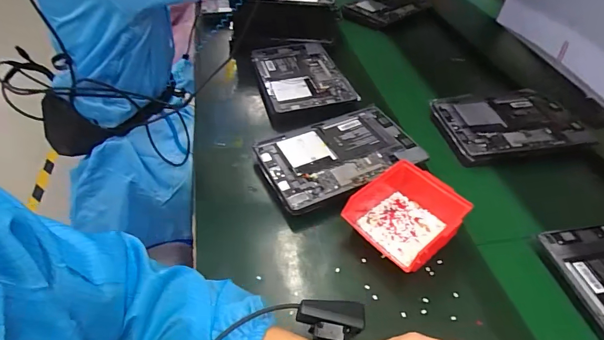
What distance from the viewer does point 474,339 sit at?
17.37 inches

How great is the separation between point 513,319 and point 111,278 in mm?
456

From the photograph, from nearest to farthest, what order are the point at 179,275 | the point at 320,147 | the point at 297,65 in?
the point at 179,275 < the point at 320,147 < the point at 297,65

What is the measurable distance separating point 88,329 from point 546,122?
0.791 metres

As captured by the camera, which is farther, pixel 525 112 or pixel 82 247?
pixel 525 112

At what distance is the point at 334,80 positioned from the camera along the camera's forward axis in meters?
0.798

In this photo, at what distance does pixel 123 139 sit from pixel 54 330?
517mm

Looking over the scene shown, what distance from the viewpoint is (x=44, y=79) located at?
0.794 meters

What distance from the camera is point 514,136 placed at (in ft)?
2.278

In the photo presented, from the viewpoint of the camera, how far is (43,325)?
272mm

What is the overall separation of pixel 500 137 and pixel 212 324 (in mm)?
582

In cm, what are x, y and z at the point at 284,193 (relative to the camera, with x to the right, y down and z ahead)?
(-2.6, 3.6, 57.1)

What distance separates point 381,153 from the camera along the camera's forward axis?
25.10 inches

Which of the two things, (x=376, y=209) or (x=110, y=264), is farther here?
(x=376, y=209)

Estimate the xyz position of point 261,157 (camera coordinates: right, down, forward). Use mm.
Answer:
(-67, -22, 636)

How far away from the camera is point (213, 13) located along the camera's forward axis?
1.055 m

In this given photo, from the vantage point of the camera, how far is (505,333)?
1.472 ft

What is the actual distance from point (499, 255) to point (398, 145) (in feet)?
0.750

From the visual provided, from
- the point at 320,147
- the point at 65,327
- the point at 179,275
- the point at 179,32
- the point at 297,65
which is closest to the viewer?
the point at 65,327

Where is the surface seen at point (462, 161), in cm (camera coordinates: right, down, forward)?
(28.0, -1.5, 66.5)

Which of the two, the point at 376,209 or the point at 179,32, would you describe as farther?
the point at 179,32

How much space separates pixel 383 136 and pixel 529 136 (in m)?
0.272

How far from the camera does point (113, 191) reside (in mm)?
782
